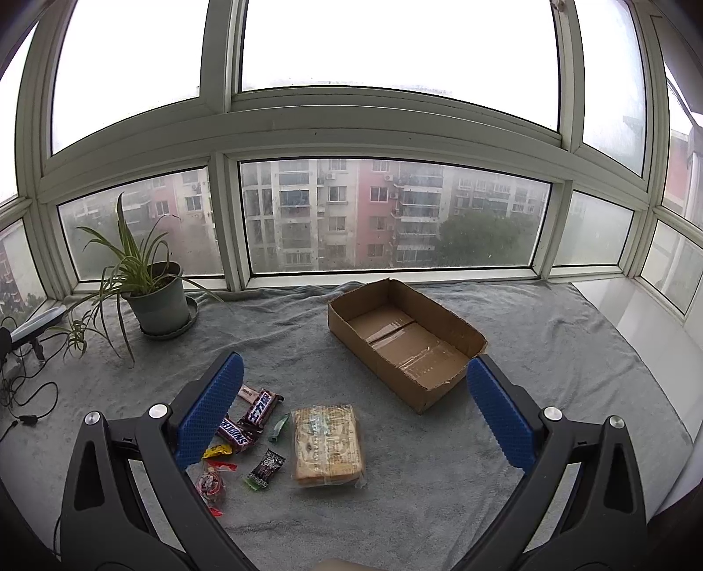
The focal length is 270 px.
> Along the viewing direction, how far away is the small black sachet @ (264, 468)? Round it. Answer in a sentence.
The depth at the small black sachet @ (264, 468) is 25 cm.
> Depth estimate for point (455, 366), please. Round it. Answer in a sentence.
The depth of point (455, 366) is 42 cm.
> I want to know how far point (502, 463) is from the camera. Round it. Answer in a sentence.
From where the picture was taken, point (502, 463) is about 26 cm away.
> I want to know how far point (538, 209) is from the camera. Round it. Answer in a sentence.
Judging by eye, point (538, 209) is 64 cm from the camera.
